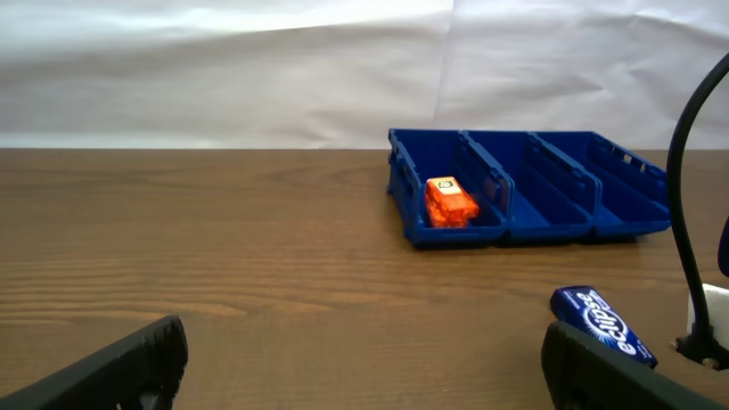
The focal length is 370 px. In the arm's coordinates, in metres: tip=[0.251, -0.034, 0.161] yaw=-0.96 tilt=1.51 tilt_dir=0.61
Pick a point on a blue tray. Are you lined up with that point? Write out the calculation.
Blue tray: pixel (535, 228)
Spot straight below the gripper: below the picture
Gap right in the picture ~ 0.179 m
Gap up in the picture ~ 0.266 m
Picture right, in the arm's axes = (cos(yaw), sin(yaw)) = (cos(-0.96), sin(-0.96)) = (0.574, -0.819)
Picture up, in the arm's axes = (-sin(yaw), cos(yaw)) = (0.819, 0.574)
Move = gap right * picture right + gap up * picture up = 0.179 * (0.574, -0.819) + 0.266 * (0.819, 0.574) = (0.321, 0.006) m
Goal = tip + move = (0.251, -0.034) + (0.321, 0.006) = (0.572, -0.028) m
Distance to move = sqrt(0.321**2 + 0.006**2) = 0.321 m
Lined up (within 0.02 m)? 0.321 >= 0.02, so no
